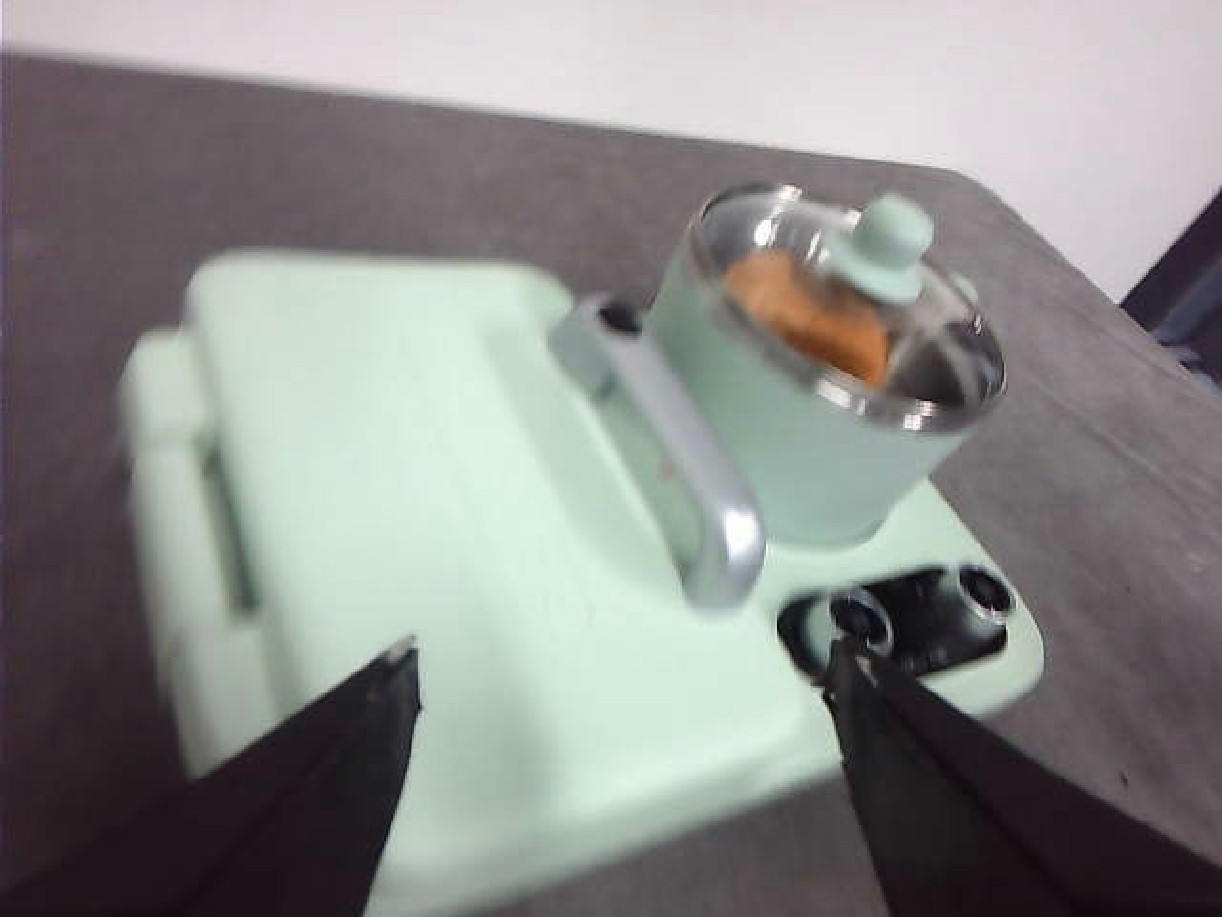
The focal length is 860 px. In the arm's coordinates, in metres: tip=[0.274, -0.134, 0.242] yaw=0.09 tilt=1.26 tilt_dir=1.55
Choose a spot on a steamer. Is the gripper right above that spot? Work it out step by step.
Steamer: pixel (823, 447)
Going straight down, the gripper lands: below the picture
Offset right in the picture ≈ 0.111 m
Offset up in the picture ≈ 0.193 m
Picture right, in the arm's axes = (cos(yaw), sin(yaw)) = (cos(0.09), sin(0.09)) = (0.996, 0.090)
Picture up, in the arm's axes = (-sin(yaw), cos(yaw)) = (-0.090, 0.996)
Move = offset right × picture right + offset up × picture up = 0.111 × (0.996, 0.090) + 0.193 × (-0.090, 0.996) = (0.093, 0.202) m
Target = tip + move = (0.274, -0.134) + (0.093, 0.202) = (0.367, 0.068) m
Length of the move = √(0.093² + 0.202²) = 0.222 m
Lined up (within 0.02 m)? 0.222 ≥ 0.02, so no
